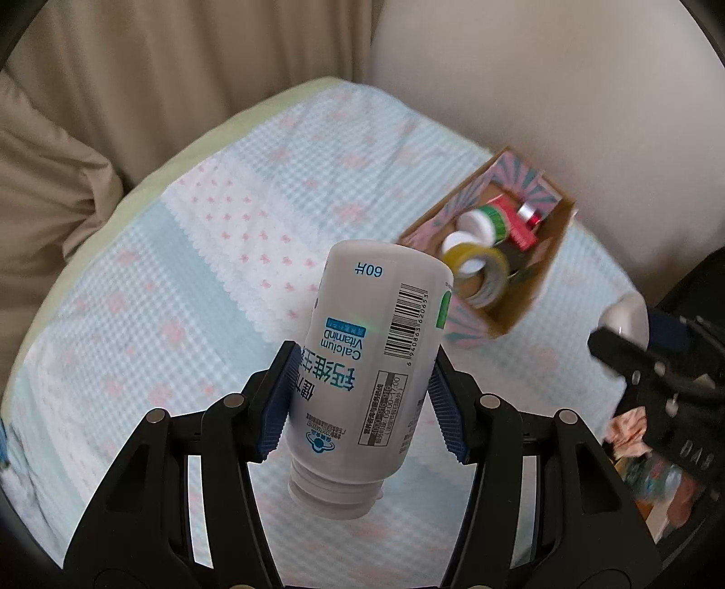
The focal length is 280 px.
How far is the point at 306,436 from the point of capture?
74mm

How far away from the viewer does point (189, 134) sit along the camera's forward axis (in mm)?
541

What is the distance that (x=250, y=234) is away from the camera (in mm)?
415

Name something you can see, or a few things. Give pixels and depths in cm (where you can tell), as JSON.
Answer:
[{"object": "white vitamin bottle", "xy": [367, 363], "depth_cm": 6.9}, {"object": "box", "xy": [538, 270], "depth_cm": 32.4}, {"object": "case", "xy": [625, 315]}]

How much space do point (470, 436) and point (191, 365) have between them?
1.261ft

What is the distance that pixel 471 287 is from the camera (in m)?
0.391

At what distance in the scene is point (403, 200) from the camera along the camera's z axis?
457 mm

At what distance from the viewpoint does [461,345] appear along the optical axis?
1.183 ft

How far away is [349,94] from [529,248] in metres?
0.543

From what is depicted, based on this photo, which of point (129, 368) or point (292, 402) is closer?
point (292, 402)

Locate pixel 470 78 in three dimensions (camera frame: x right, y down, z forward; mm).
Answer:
(292, -542, 568)

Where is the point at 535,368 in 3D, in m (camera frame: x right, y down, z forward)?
(0.258, 0.132, 0.344)

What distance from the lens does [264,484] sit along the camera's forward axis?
0.267 m

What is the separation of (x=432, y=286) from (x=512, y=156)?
1.572ft

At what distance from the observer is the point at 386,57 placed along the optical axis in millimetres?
674

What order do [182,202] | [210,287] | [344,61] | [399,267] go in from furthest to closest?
[344,61]
[182,202]
[210,287]
[399,267]

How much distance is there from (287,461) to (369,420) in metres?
0.299

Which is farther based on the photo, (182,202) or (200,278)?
(182,202)
